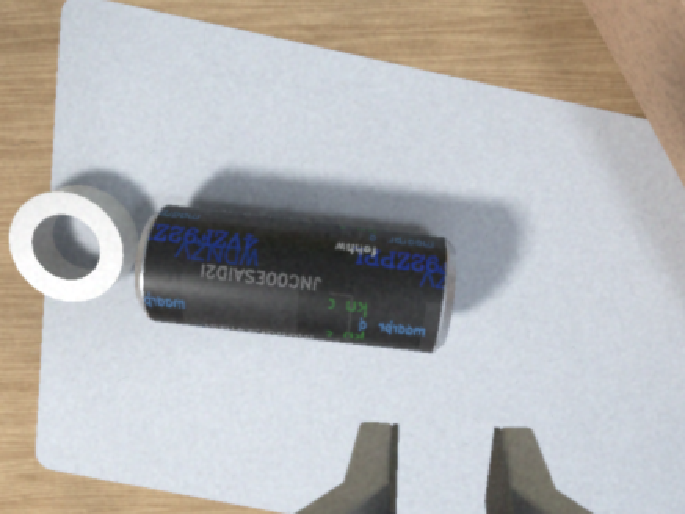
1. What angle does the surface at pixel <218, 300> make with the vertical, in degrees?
Roughly 80°
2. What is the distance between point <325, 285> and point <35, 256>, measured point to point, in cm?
Roughly 14 cm
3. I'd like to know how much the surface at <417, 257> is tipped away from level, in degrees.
Roughly 53°
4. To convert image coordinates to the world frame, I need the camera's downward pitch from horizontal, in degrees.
Roughly 74°
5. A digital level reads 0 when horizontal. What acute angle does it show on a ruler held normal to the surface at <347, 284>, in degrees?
Roughly 72°
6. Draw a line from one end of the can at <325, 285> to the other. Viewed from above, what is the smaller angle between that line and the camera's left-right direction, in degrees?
Roughly 6°
